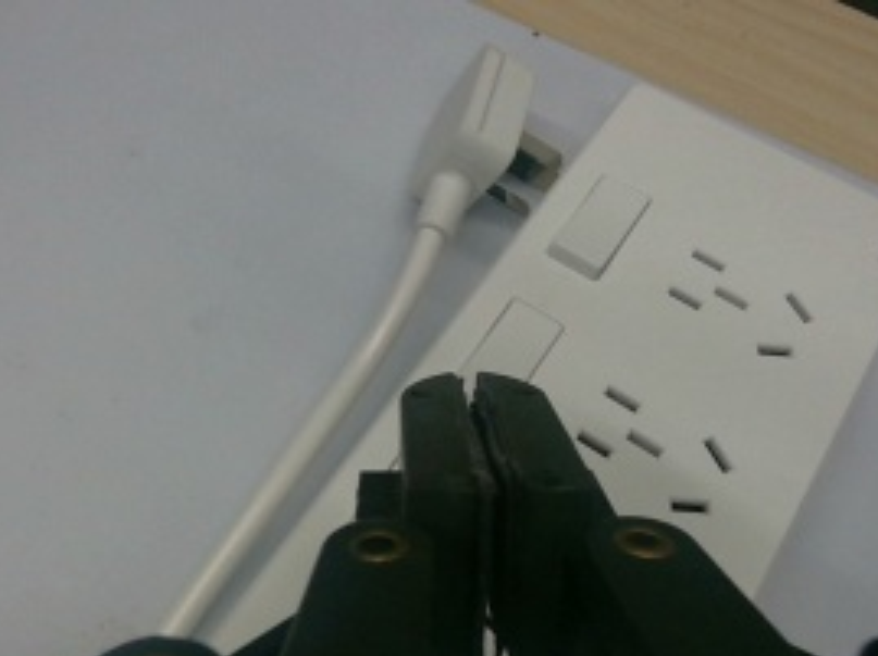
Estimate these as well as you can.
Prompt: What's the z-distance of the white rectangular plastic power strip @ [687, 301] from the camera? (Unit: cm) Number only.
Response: 16.3

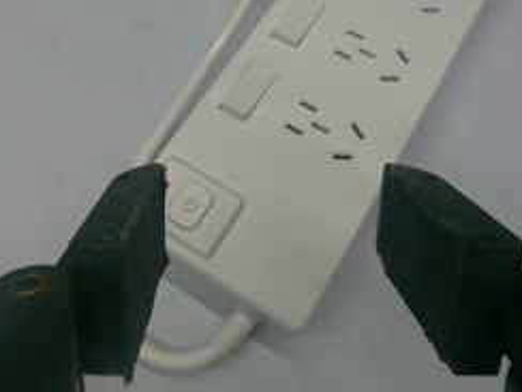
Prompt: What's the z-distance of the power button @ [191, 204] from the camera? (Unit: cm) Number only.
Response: 18.2

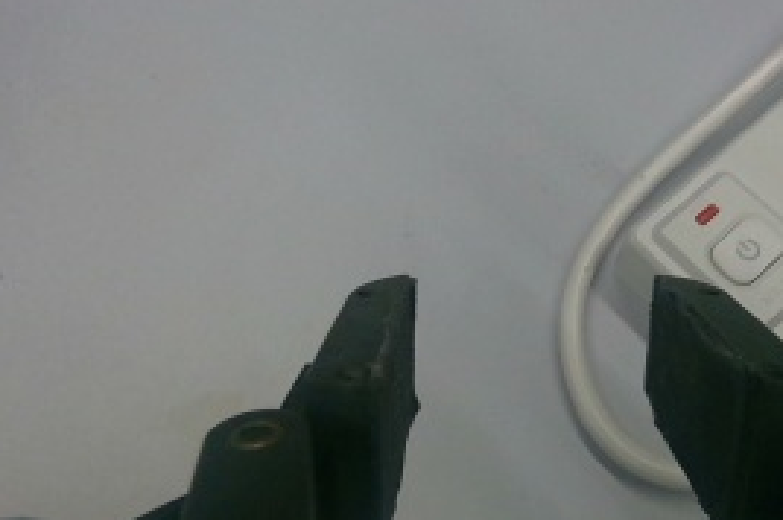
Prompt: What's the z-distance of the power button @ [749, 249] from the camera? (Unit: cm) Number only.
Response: 16.3

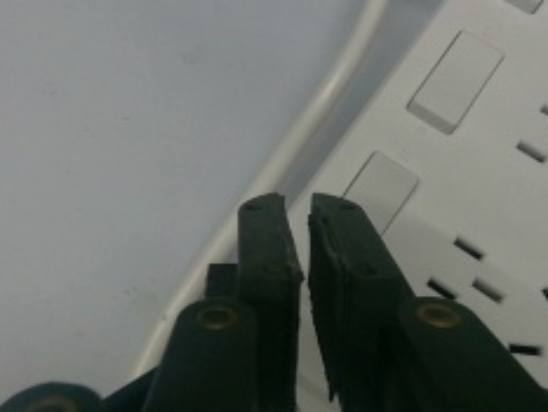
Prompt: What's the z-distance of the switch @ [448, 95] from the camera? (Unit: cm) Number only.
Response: 13.6

